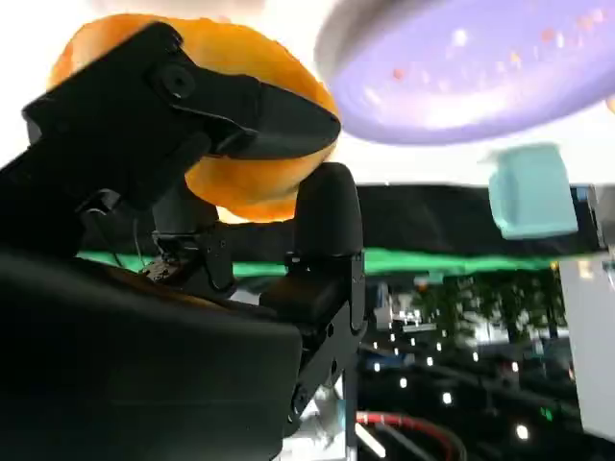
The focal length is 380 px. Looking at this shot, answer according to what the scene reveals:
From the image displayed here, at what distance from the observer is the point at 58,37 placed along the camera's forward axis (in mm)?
190

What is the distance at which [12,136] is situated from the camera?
309 millimetres

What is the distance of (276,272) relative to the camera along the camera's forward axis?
79.1cm

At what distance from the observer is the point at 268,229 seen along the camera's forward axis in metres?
0.773

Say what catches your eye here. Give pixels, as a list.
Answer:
- teal mug (530, 192)
- plate (480, 81)

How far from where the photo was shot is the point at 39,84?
0.230 m
